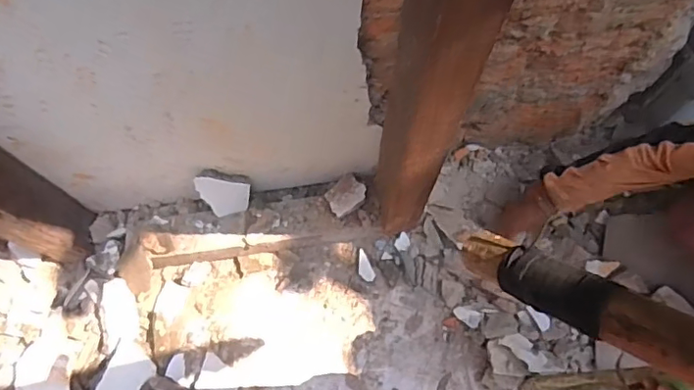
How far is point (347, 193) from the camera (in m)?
1.260
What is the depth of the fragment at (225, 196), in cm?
123.3
